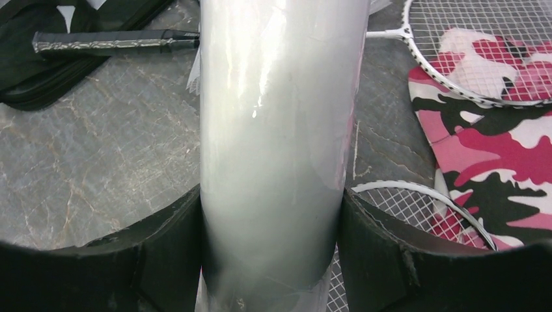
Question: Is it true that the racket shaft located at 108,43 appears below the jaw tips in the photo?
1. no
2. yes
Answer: 1

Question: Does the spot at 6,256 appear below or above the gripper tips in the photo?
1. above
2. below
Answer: 2

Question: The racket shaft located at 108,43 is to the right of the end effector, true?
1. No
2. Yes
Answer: 1

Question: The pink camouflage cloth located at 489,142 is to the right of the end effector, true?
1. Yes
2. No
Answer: 1

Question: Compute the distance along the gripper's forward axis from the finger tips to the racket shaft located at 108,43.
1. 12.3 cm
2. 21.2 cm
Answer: 2

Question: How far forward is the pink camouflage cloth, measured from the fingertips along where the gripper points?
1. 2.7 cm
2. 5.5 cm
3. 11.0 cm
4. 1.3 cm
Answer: 3

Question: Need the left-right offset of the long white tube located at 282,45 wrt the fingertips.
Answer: 0.4 cm to the right

